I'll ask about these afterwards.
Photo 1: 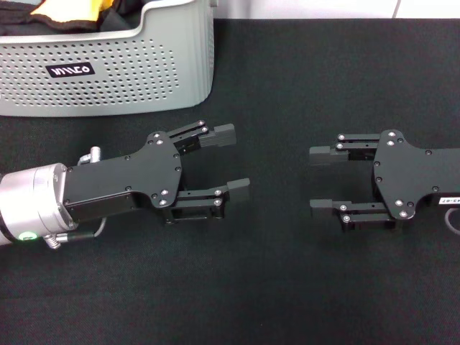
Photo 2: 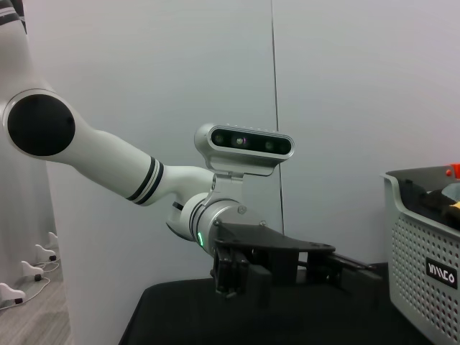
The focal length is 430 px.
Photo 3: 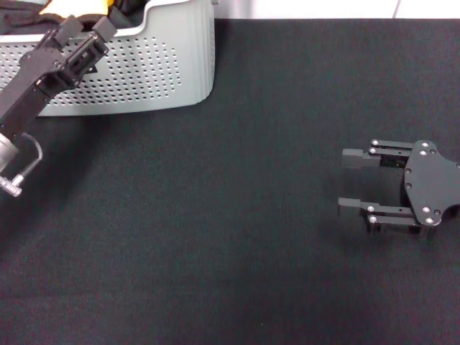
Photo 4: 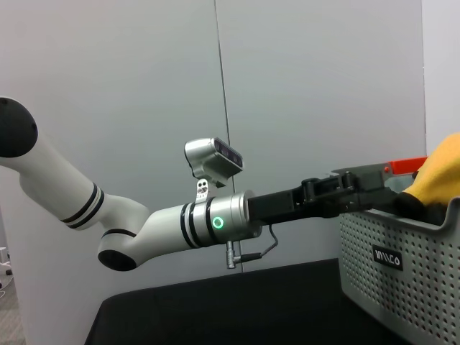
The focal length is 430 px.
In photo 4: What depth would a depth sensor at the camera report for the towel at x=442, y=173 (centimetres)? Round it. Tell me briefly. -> Roughly 49 centimeters.
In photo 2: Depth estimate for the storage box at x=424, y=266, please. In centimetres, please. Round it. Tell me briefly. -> Around 54 centimeters.
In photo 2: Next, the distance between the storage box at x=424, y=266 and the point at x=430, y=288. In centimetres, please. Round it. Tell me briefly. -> Straight line: 3 centimeters.
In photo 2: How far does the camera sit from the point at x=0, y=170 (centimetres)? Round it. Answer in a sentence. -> I'd say 320 centimeters.
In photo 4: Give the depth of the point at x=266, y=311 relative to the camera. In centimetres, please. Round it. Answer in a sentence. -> It's 70 centimeters away.
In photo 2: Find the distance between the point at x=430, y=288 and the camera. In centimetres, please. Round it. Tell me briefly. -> 53 centimeters, roughly.
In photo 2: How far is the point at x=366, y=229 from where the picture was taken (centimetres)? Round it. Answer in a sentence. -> That's 87 centimeters.
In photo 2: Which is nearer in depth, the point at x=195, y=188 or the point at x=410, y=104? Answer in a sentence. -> That would be the point at x=195, y=188.
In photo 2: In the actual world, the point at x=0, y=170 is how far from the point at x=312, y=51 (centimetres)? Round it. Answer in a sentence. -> It comes to 304 centimeters.
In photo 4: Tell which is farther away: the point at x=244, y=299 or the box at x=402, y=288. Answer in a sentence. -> The point at x=244, y=299 is the more distant one.
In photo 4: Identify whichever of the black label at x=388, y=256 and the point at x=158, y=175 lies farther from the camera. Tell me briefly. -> The point at x=158, y=175, by depth.
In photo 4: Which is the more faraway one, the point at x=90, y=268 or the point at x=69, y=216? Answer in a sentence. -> The point at x=90, y=268 is the farther one.
